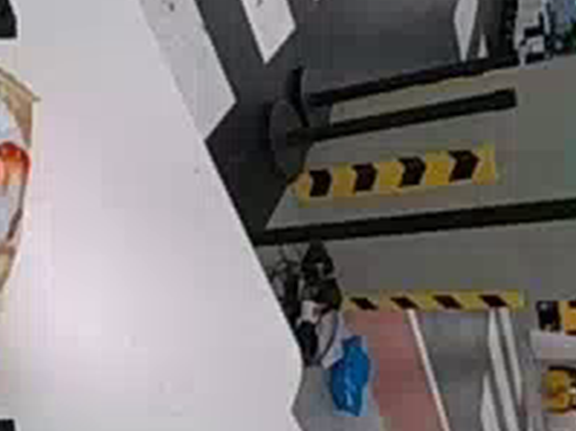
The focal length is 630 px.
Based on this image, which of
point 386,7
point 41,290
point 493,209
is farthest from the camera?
point 386,7

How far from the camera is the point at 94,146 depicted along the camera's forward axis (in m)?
0.491

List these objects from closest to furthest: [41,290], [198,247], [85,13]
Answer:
[41,290] → [85,13] → [198,247]

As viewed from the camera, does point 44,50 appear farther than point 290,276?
No

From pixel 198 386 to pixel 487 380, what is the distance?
6.424m

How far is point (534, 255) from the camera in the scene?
95.94 inches

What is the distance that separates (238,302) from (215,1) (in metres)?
1.752

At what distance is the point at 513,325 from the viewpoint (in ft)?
27.547

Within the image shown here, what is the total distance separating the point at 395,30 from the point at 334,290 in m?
2.318

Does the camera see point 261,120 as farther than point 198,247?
Yes

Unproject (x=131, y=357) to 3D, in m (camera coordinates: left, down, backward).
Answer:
(0.129, 0.117, -0.506)

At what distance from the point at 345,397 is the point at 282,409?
2116 millimetres

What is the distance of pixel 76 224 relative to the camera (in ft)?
1.528

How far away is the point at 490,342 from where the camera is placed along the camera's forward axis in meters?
6.784

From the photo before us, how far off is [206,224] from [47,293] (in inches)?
8.49

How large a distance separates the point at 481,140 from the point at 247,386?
199.3 cm

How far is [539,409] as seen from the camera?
31.543 feet

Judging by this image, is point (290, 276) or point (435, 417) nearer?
point (290, 276)

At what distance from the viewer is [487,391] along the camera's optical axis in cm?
640.5

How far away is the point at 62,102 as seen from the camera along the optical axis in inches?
18.25

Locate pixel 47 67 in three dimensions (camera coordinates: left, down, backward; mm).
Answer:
(178, -109, -455)

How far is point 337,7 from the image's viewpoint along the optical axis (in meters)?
3.331

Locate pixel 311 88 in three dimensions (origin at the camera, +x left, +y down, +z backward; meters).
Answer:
(-0.101, -0.583, -2.899)
